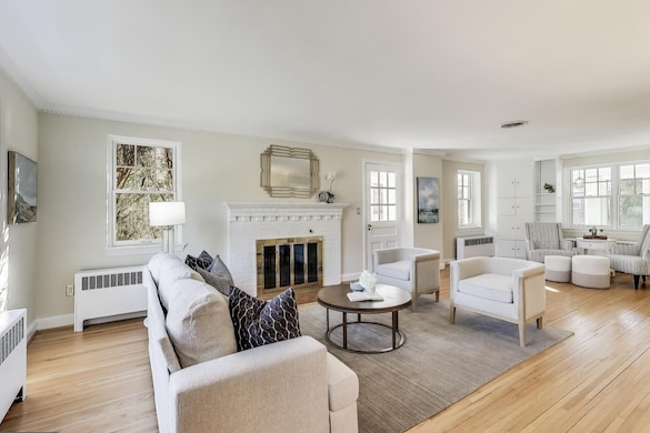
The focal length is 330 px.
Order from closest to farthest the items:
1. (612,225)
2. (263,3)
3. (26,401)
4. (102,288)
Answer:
(263,3) < (26,401) < (102,288) < (612,225)

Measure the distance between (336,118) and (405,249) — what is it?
7.08 ft

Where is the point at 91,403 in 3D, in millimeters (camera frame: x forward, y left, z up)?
(2217, 1552, -1250)

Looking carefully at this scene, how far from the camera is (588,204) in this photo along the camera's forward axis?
6.35 metres

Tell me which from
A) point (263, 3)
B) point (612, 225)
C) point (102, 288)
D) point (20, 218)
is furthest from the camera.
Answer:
point (612, 225)

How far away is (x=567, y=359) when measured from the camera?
8.65 ft

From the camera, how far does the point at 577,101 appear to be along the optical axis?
3324 millimetres

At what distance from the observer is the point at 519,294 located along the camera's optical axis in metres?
2.92

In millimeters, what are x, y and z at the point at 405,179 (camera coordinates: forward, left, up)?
(6209, -1547, 714)

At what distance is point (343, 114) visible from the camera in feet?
12.7

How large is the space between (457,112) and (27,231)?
4.65m

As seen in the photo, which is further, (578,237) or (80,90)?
(578,237)

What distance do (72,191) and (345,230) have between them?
3.68 metres

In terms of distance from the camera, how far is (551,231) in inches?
244

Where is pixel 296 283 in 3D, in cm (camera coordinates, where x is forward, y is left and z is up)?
(507, 44, -105)

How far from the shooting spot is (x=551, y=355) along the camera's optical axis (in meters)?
2.71

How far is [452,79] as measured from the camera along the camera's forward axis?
110 inches

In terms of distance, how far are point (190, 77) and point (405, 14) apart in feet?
6.14

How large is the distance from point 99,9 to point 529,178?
7562 mm

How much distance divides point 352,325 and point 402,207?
3293mm

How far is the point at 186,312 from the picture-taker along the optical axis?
1450mm

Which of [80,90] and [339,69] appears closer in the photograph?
[339,69]
